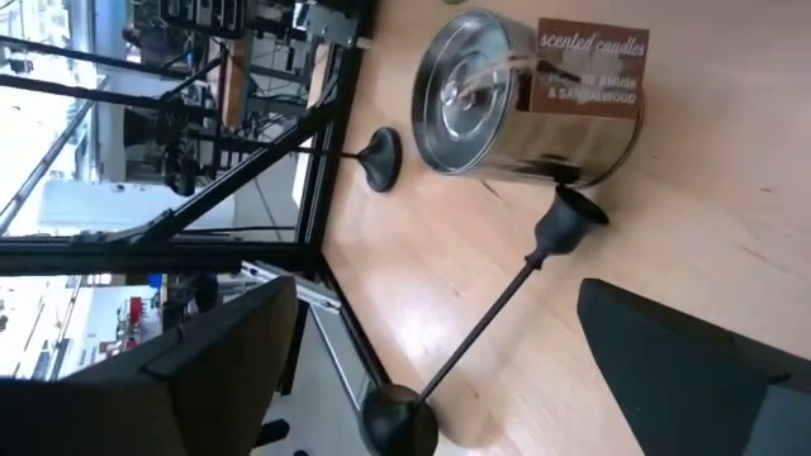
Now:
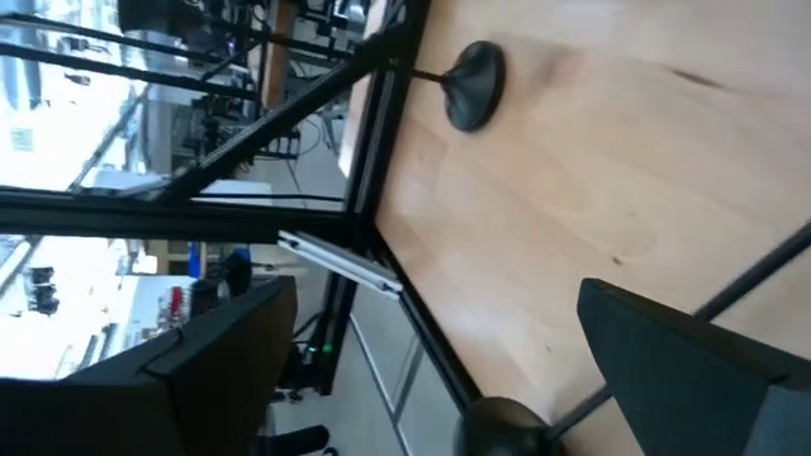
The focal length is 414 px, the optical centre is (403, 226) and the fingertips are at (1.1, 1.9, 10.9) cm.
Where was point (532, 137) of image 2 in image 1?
[417, 204]
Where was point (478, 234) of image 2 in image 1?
[388, 268]
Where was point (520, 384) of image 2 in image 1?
[412, 376]
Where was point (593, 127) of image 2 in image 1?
[447, 205]
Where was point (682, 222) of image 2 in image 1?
[483, 273]
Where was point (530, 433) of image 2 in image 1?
[404, 405]
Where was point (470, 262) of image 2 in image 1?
[384, 288]
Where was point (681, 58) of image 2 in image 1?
[486, 176]
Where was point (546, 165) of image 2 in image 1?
[423, 225]
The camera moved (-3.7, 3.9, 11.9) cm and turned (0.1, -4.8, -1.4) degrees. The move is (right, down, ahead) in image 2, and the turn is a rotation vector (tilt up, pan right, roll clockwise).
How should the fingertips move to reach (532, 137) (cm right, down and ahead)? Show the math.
Match in image 1: (417, 204)
Lens distortion: small
With the camera's turn undone = (417, 204) rotated by (-0.1, 4.8, 1.4) degrees = (452, 205)
Disparity in x = 452 - 532 = -80 px
Pixels from centre = 452 - 403 = 49 px
Depth = (focal length * move right - pixels from centre * move ahead) / disparity = (414 * (-3.7) - 49 * 11.9) / (-80) = (-1531.8 - 583.1) / (-80) = -2114.9 / (-80) = 26.4 cm
Right of the camera = (x - centre x) * depth / focal length = (532 - 403) * 26.4 / 414 = 8.2 cm
Down from the camera = (y - centre y) * depth / focal length = (137 - 226) * 26.4 / 414 = -5.7 cm
Offset = (right, down, depth) - fingertips = (8.2, -5.7, 26.4) - (1.1, 1.9, 10.9) = (7.1, -7.6, 15.5) cm
Between the fingers? no
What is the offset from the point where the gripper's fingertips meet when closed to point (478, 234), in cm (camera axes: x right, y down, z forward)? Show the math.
Match in image 1: (388, 268)
Lens distortion: small
With the camera's turn undone = (388, 268) rotated by (-0.1, 4.8, 1.4) degrees = (422, 269)
Disparity in x = 422 - 478 = -56 px
Pixels from centre = 422 - 403 = 19 px
Depth = (focal length * move right - pixels from centre * move ahead) / disparity = (414 * (-3.7) - 19 * 11.9) / (-56) = (-1531.8 - 226.1) / (-56) = -1757.9 / (-56) = 31.4 cm
Right of the camera = (x - centre x) * depth / focal length = (478 - 403) * 31.4 / 414 = 5.7 cm
Down from the camera = (y - centre y) * depth / focal length = (234 - 226) * 31.4 / 414 = 0.6 cm
Offset = (right, down, depth) - fingertips = (5.7, 0.6, 31.4) - (1.1, 1.9, 10.9) = (4.6, -1.3, 20.5) cm
Between the fingers? no
